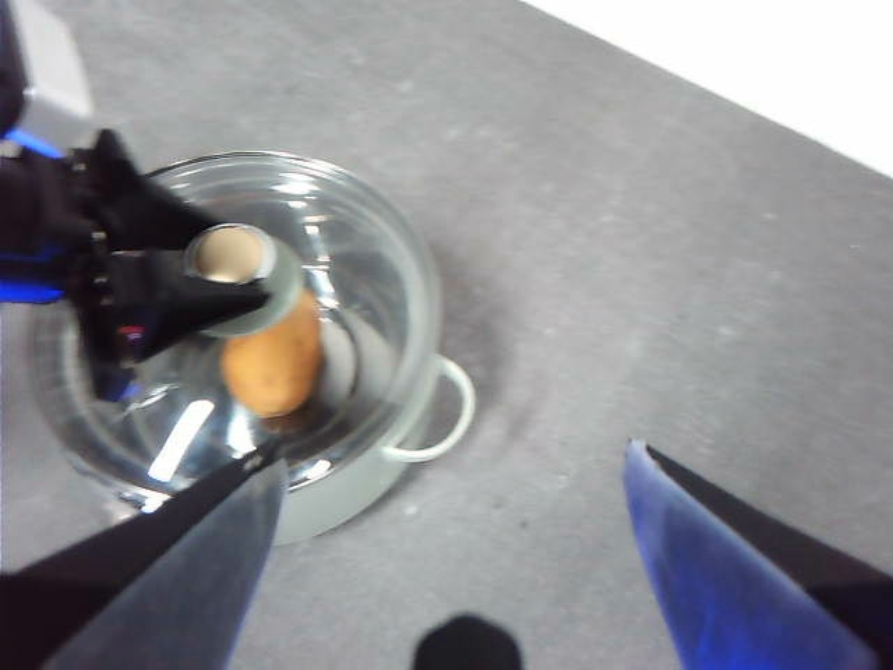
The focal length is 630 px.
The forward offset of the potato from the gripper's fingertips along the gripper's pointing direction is 0.26m.
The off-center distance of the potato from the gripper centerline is 0.12m left.
